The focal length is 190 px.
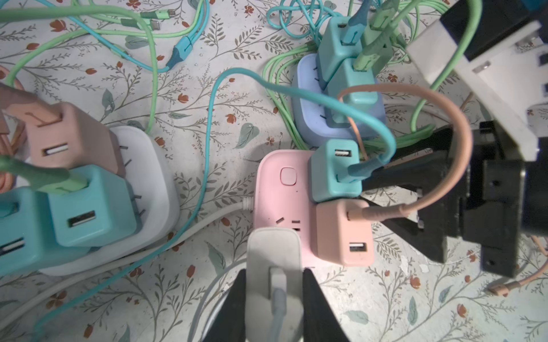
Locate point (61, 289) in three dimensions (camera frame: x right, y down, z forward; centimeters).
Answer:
(-17.3, 9.0, 15.7)

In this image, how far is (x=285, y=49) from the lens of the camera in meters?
0.251

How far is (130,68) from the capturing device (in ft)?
0.695

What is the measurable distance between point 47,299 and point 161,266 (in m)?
0.084

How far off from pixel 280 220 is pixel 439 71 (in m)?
0.146

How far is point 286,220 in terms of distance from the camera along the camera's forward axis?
167 millimetres

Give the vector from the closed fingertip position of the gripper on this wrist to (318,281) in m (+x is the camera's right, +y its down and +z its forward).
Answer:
(0.045, 0.050, 0.095)

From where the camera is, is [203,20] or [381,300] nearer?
[381,300]

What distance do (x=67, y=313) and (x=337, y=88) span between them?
0.286 metres

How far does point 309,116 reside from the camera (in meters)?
0.198

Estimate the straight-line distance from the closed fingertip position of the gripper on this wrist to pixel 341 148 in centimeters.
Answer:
9.6

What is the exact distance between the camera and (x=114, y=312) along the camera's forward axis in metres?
0.158

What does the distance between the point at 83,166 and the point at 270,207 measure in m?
0.127

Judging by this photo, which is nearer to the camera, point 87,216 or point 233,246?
point 87,216

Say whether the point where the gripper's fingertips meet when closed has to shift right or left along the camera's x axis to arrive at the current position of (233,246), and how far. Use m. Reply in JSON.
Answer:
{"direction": "left", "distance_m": 0.038}

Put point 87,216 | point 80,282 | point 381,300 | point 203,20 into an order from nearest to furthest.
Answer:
point 87,216 → point 80,282 → point 381,300 → point 203,20

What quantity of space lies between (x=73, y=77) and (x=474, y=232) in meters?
0.357

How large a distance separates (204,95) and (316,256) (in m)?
0.194

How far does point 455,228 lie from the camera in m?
0.114

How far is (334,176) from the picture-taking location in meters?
0.135

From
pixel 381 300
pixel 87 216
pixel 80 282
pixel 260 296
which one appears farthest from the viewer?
pixel 381 300

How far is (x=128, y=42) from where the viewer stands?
0.218 metres

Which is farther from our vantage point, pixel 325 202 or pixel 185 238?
pixel 185 238

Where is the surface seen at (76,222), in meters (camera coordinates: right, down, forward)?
(-0.109, 0.027, 0.107)

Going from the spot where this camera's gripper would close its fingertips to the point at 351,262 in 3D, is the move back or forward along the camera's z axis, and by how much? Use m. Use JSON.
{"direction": "forward", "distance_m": 0.028}

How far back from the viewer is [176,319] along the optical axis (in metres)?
0.164

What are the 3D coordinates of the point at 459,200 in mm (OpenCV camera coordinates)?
(109, 16, 112)
